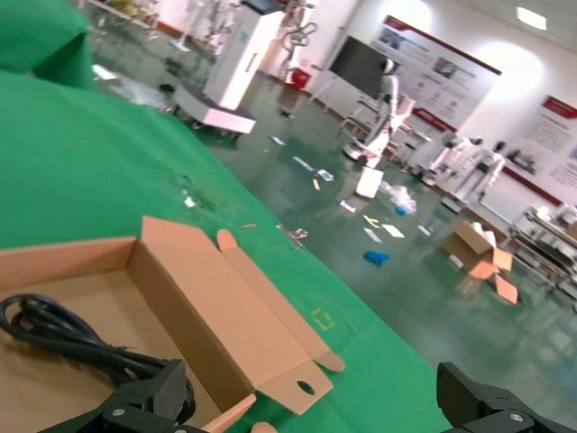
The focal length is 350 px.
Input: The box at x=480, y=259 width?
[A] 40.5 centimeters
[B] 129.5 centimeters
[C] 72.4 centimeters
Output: [A] 40.5 centimeters
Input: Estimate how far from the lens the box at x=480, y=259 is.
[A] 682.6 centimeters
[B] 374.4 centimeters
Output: [B] 374.4 centimeters
